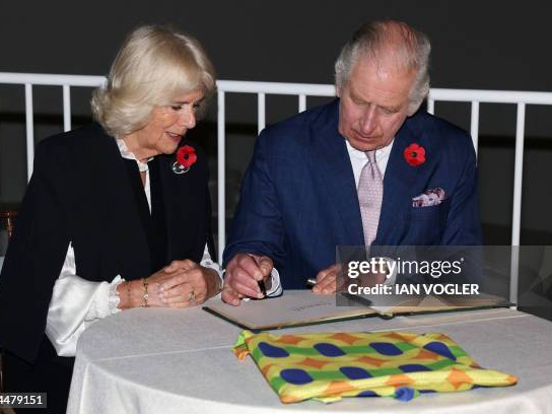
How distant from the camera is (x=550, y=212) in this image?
6.75 metres

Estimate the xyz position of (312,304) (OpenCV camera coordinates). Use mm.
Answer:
(84, 228, 2271)

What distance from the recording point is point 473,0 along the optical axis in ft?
21.7

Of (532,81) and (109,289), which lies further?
(532,81)

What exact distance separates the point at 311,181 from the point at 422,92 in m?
0.40

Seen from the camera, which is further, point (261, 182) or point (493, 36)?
point (493, 36)

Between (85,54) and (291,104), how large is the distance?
4.54 feet

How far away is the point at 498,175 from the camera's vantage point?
675 centimetres

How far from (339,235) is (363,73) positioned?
1.54 feet

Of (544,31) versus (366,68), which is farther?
(544,31)

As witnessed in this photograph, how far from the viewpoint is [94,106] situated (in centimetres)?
276

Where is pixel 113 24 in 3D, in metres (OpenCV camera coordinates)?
(-1.03, -1.16, 6.20)

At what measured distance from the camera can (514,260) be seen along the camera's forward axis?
3344mm

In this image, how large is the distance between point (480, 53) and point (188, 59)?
4.43 meters

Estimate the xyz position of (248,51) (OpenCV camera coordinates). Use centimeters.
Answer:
(-18, -103, 645)

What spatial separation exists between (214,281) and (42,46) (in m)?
4.01

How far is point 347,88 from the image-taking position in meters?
2.59

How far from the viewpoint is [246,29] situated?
21.0ft

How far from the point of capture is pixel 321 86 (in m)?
3.24

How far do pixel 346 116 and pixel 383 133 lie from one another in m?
0.11

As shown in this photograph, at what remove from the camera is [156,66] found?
2613mm

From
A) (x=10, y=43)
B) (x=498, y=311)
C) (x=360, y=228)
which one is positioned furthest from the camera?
(x=10, y=43)

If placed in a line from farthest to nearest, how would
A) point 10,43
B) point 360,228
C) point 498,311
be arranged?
point 10,43 → point 360,228 → point 498,311
